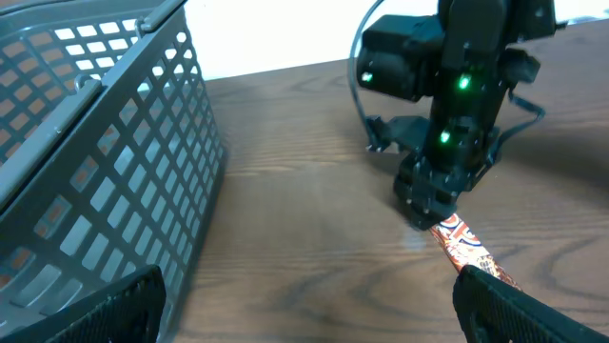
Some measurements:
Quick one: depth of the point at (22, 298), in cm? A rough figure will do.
18
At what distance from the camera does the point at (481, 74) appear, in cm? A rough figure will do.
23
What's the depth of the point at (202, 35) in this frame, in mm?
692
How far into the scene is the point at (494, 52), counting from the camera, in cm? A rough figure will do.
21
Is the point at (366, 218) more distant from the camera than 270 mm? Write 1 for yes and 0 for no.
1
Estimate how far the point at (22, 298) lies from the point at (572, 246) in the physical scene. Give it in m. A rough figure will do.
0.52
